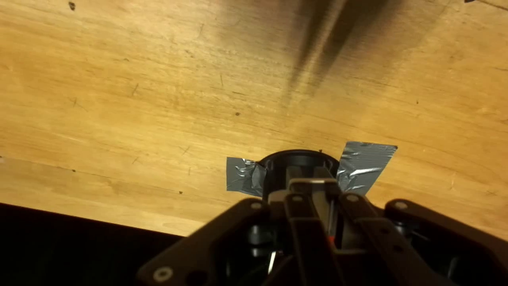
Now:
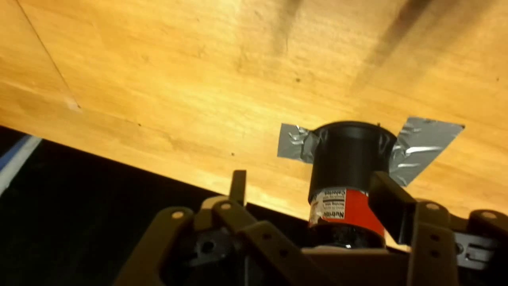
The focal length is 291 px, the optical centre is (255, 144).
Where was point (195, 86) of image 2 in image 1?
[131, 126]
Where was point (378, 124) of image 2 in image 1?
[320, 150]
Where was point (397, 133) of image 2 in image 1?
[338, 158]
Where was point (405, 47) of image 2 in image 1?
[333, 78]
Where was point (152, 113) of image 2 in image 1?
[88, 157]
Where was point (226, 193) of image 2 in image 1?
[179, 234]
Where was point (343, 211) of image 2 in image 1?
hidden
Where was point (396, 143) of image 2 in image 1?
[339, 167]
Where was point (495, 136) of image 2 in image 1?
[423, 153]
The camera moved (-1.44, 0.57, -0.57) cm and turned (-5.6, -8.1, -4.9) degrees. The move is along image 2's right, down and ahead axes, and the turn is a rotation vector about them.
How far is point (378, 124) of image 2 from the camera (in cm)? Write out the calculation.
Same point in image 1: (320, 150)
Lens distortion: small
Corrected for the turn = (320, 150) rotated by (5.6, 8.1, 4.9) degrees = (366, 129)
Parallax in x = 366 - 378 = -12 px
Pixels from centre = 366 - 255 = 111 px
Depth = (focal length × move right - pixels from centre × move ahead) / parallax = (291 × (-1.44) - 111 × (-0.57)) / (-12) = (-419.04 - (-63.27)) / (-12) = -355.77 / (-12) = 29.6 cm
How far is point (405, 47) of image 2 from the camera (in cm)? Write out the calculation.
Same point in image 1: (333, 78)
Lens distortion: small
Corrected for the turn = (333, 78) rotated by (5.6, 8.1, 4.9) degrees = (389, 52)
Parallax in x = 389 - 405 = -16 px
Pixels from centre = 389 - 255 = 134 px
Depth = (focal length × move right - pixels from centre × move ahead) / parallax = (291 × (-1.44) - 134 × (-0.57)) / (-16) = (-419.04 - (-76.38)) / (-16) = -342.66 / (-16) = 21.4 cm
